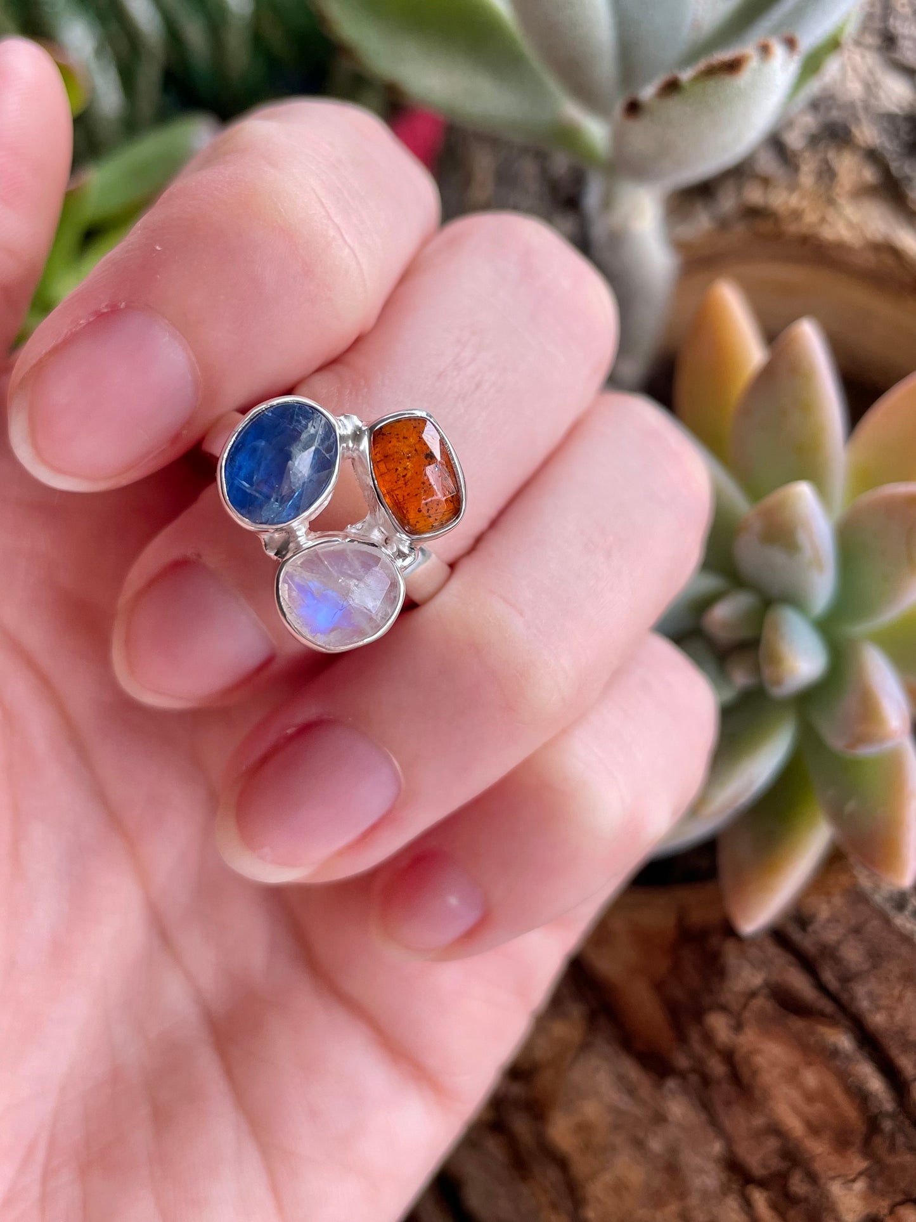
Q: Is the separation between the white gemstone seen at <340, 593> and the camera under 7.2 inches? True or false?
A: True
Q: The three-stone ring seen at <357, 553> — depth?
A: Approx. 4.6 inches
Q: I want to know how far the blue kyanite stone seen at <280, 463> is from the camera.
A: Approx. 4.4 inches
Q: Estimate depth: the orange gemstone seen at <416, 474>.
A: Approx. 4.6 inches
